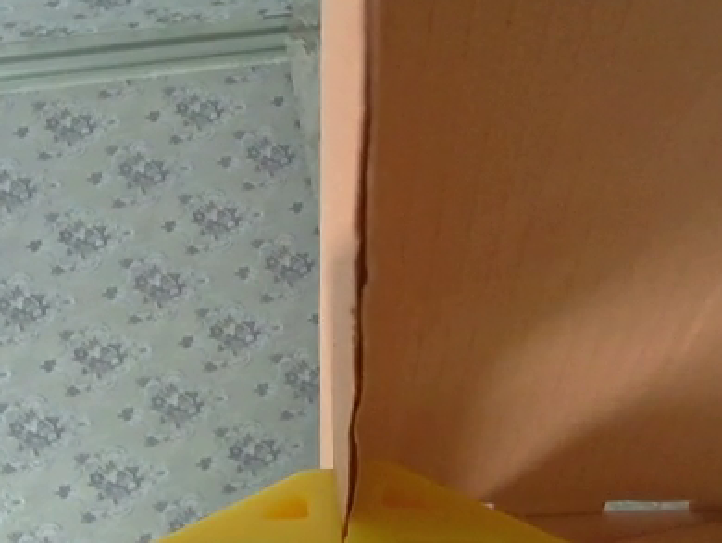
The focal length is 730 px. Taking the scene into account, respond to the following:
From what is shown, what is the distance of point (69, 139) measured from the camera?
0.704 metres

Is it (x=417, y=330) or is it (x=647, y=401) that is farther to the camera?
(x=647, y=401)

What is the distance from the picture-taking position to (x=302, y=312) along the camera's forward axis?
723 millimetres

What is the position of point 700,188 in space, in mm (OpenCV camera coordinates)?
(47, -12, 102)

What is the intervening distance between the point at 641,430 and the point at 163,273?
61.2 centimetres

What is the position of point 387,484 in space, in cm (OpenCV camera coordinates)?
(0.3, 2.5, 8.6)

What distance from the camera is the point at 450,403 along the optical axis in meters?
0.130

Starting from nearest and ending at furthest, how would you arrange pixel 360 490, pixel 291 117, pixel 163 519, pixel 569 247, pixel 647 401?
pixel 360 490
pixel 569 247
pixel 647 401
pixel 163 519
pixel 291 117

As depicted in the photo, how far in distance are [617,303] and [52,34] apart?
0.694m

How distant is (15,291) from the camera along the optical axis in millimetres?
677

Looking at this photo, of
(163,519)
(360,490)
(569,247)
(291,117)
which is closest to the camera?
(360,490)

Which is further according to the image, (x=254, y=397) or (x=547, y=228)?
(x=254, y=397)

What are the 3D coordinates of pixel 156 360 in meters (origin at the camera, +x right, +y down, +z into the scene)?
(-0.197, 0.085, 0.693)

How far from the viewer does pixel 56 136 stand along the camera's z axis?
0.702 meters

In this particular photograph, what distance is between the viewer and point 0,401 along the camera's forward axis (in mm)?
662

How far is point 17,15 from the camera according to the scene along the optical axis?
63.1 cm

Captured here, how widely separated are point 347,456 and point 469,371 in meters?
0.047

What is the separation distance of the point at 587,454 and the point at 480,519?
0.082m

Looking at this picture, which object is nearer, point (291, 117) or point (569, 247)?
point (569, 247)

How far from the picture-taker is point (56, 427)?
669 millimetres

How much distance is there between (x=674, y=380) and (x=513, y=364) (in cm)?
3.4

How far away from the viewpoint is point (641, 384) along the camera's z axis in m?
0.135

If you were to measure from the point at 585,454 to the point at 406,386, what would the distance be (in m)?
0.050
